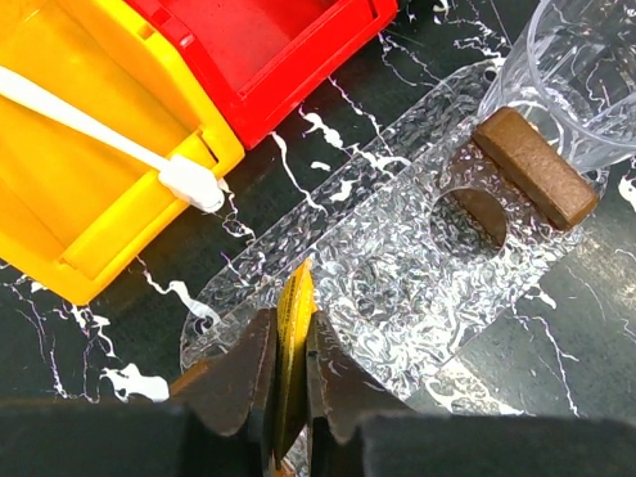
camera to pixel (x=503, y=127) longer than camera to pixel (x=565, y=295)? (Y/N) N
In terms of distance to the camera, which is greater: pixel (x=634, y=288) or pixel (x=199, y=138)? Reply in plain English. Between pixel (x=634, y=288) and pixel (x=199, y=138), the more distant from the lens is pixel (x=634, y=288).
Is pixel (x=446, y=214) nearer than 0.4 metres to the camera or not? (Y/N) Y
